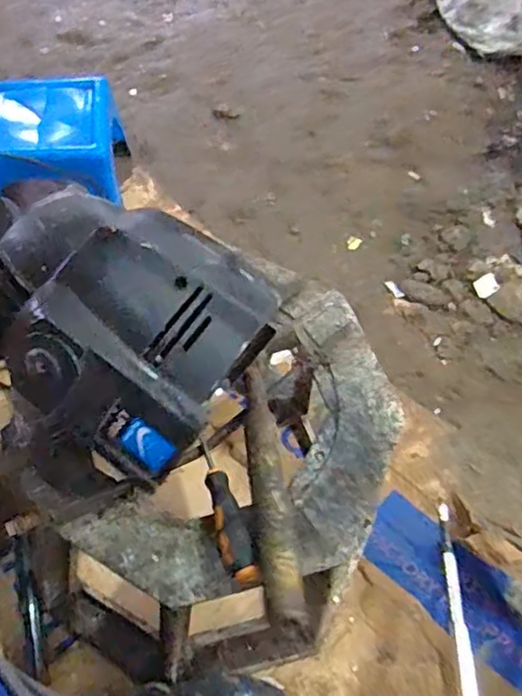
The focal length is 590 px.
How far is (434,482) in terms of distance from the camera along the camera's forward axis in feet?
3.237

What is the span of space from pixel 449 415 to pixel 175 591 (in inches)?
26.85

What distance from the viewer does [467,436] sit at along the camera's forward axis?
106.2 cm

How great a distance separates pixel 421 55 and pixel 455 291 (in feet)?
2.316

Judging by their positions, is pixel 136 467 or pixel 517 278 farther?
pixel 517 278

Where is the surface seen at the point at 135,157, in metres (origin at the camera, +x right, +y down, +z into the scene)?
(-0.280, -0.418, 1.252)

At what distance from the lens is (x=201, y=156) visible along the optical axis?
1.313 metres

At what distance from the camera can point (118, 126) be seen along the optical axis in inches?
45.94

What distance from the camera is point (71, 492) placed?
1.813ft

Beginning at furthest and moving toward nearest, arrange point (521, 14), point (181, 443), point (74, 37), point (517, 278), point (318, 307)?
point (521, 14) → point (74, 37) → point (517, 278) → point (318, 307) → point (181, 443)

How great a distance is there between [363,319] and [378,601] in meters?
0.504

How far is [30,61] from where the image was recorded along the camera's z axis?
1.353m

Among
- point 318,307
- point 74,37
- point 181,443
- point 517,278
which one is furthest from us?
point 74,37

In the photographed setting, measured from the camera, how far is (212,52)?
146.2 cm

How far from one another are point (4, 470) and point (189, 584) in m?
0.204

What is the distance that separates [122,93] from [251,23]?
17.01 inches

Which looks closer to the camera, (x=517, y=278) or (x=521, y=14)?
(x=517, y=278)

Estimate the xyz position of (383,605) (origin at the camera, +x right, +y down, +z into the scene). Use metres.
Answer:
(0.154, 0.346, 0.860)

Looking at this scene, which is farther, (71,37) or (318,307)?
(71,37)

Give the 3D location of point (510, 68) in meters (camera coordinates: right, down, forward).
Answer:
(0.588, -0.687, 1.560)

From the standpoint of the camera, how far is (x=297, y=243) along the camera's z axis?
123.0cm

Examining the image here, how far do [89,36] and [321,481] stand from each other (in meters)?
1.305

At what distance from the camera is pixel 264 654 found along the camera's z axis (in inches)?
31.93
